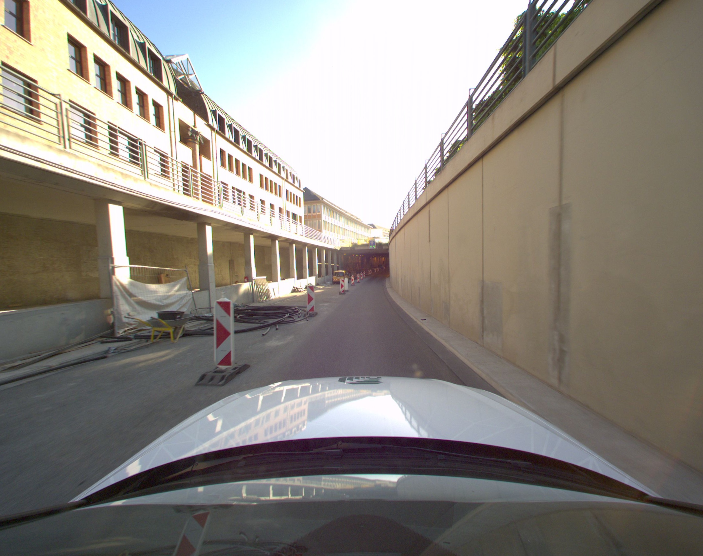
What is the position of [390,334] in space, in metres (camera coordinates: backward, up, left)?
(-7.08, -1.53, -0.93)

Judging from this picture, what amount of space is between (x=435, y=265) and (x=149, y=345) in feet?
26.1

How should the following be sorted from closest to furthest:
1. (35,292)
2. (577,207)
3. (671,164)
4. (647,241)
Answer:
(671,164)
(647,241)
(577,207)
(35,292)

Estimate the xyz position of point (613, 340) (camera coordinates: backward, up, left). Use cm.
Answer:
(-250, -60, -244)

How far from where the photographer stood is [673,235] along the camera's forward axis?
2000 mm

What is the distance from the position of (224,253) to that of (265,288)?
22.9 ft

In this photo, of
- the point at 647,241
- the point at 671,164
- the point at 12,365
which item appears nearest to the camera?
the point at 671,164

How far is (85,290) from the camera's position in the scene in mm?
10662

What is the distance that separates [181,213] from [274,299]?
27.3ft

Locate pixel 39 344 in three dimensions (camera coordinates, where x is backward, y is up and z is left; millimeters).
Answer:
(-5269, -1355, 6343)

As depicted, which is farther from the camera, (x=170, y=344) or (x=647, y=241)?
(x=170, y=344)

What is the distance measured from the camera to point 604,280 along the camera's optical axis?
2579mm

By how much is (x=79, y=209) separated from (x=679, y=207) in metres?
12.8

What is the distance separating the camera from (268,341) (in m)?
6.34

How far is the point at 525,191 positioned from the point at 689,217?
2.01m

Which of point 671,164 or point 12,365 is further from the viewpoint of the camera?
point 12,365

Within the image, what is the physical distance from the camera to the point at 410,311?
1058cm

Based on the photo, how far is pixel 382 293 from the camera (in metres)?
21.5

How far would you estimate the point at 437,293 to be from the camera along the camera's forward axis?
8447mm

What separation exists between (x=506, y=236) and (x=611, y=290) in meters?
1.95

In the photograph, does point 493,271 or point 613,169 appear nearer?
point 613,169

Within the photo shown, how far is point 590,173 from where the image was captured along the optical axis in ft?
8.86

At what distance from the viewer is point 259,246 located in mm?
27215
